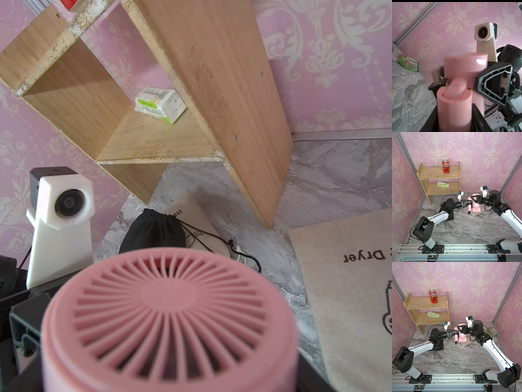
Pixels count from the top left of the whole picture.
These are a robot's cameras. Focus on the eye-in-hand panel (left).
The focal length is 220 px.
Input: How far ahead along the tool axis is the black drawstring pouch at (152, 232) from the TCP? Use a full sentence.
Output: The fingertips would draw level with the black drawstring pouch at (152, 232) after a forward move of 11.2 inches.
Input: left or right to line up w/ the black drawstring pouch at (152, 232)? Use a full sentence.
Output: For alignment with the black drawstring pouch at (152, 232), the direction of travel is left.
